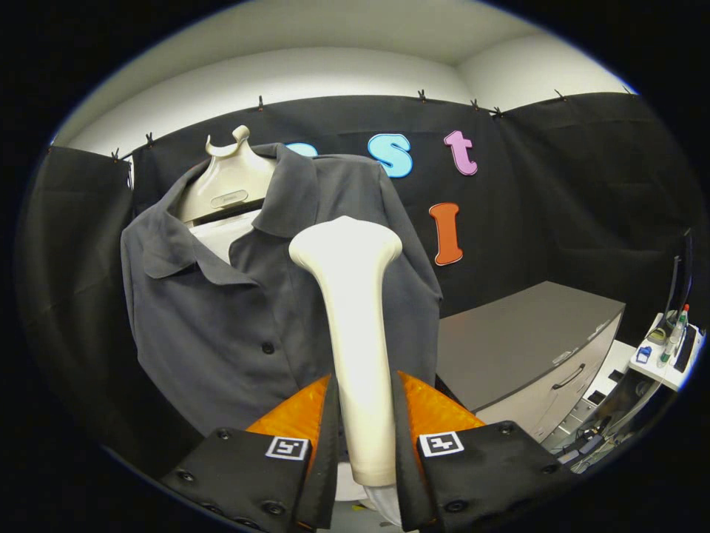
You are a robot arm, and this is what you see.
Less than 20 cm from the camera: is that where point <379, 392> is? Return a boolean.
True
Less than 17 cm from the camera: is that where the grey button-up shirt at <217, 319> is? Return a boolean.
False
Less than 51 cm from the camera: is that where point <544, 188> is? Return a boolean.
False
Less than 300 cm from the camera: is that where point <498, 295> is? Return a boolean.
True
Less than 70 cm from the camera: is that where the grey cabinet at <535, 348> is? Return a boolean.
True
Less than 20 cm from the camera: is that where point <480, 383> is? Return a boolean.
False
